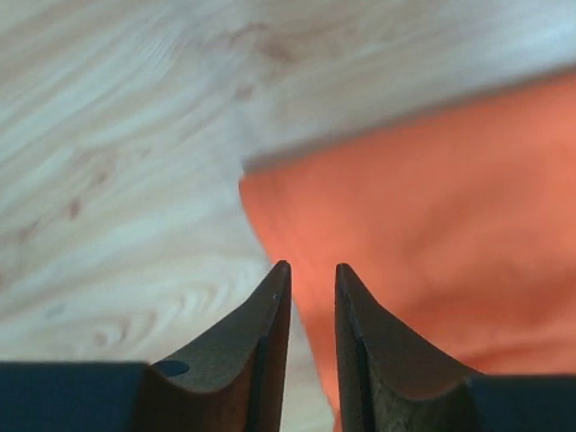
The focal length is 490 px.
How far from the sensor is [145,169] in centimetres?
21.1

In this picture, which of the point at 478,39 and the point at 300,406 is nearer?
the point at 478,39

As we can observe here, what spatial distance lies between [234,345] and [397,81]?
13.0 cm

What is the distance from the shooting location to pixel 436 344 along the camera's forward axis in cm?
23.9

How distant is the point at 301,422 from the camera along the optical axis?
28.3 cm

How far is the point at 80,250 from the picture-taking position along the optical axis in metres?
0.236

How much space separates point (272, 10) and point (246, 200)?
0.078 meters

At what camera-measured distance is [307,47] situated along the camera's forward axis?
17.9cm

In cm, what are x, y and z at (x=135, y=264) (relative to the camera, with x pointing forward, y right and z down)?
(23.7, -7.2, 2.3)

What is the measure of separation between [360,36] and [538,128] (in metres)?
0.077

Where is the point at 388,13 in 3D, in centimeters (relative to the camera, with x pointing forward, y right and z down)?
(17.0, 3.5, -7.1)

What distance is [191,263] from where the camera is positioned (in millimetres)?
233

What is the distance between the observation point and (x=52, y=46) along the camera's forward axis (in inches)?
7.44

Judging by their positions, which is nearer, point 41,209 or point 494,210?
point 494,210

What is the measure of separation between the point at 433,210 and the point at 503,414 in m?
0.183

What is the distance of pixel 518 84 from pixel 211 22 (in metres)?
0.115

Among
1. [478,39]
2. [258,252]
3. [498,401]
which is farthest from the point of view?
[258,252]

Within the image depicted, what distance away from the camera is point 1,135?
0.210 metres

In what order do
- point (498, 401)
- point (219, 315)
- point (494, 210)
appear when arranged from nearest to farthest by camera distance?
1. point (498, 401)
2. point (494, 210)
3. point (219, 315)

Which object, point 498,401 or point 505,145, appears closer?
point 498,401

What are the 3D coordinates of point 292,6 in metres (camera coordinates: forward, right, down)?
(0.173, 0.002, -0.074)

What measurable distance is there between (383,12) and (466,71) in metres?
0.038

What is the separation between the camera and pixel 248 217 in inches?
8.58
